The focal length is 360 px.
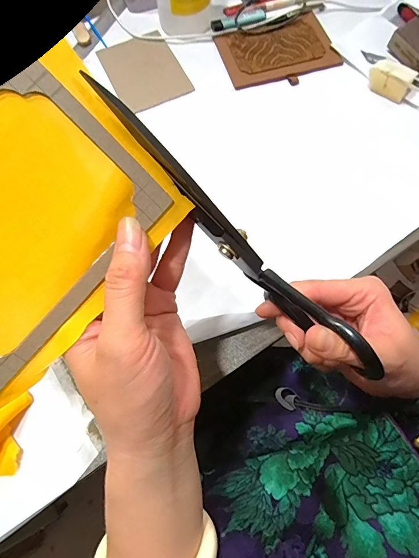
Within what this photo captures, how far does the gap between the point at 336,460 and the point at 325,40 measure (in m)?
0.540

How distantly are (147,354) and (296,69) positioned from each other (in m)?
0.476

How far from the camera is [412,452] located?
226 mm

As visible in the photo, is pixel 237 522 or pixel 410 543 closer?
pixel 410 543

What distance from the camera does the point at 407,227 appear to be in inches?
18.81

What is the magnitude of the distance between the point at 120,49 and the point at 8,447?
528mm

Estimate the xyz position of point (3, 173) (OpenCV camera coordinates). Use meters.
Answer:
(-0.096, -0.049, 0.168)

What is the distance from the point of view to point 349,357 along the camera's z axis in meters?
0.222

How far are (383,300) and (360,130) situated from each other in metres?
0.335

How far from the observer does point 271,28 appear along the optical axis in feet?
1.717

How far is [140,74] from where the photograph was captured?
0.496m

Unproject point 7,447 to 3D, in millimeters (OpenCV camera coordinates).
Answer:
(-184, 154, 328)

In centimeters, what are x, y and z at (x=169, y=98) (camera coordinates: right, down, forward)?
(-5.4, -24.1, 48.3)

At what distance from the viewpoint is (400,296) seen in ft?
3.814

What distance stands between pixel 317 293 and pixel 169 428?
0.449 feet

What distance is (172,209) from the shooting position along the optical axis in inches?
7.78

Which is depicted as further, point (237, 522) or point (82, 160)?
point (237, 522)

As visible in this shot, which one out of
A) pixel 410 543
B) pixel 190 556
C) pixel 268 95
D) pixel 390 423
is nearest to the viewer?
pixel 410 543

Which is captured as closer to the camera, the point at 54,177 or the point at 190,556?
the point at 54,177

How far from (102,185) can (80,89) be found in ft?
0.145

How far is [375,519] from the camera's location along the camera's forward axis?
207 mm

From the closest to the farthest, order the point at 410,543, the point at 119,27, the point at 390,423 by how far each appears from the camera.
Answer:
1. the point at 410,543
2. the point at 390,423
3. the point at 119,27

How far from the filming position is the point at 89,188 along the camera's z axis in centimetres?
18.0
